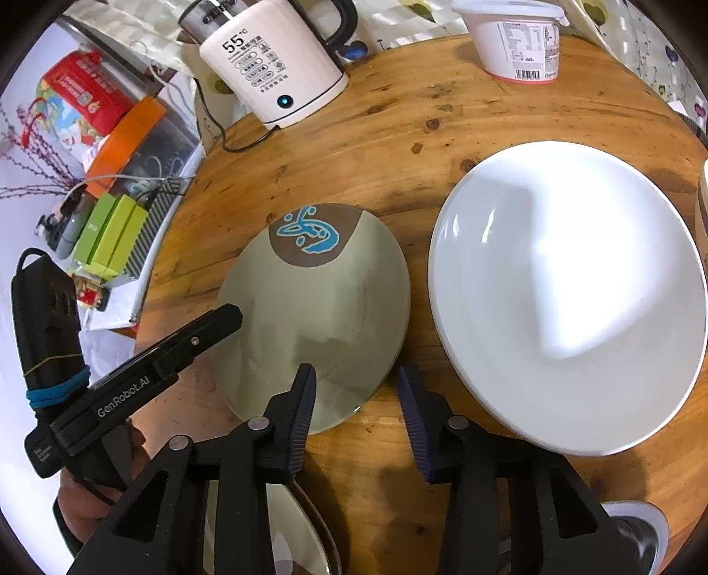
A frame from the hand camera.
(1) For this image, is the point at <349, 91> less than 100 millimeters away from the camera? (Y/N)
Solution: N
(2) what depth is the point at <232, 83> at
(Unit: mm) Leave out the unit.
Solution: 240
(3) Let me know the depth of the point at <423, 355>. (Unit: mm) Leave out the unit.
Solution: 133
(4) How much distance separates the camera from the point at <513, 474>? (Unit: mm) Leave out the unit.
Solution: 58
